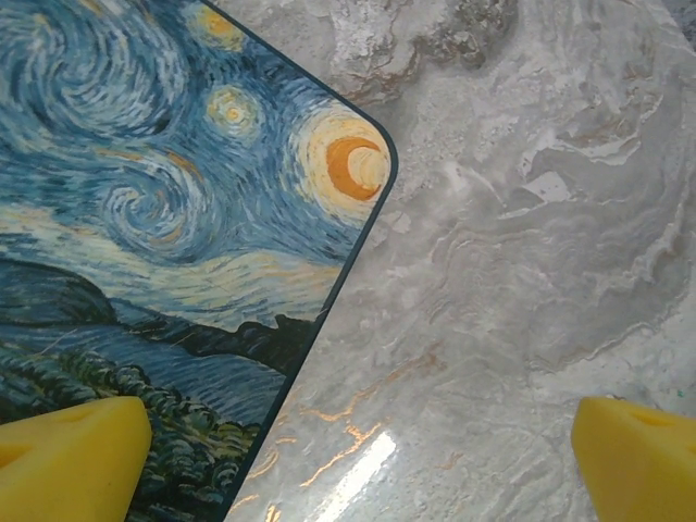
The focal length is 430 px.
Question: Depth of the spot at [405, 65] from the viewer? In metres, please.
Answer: 0.236

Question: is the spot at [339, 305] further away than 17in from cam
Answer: nope

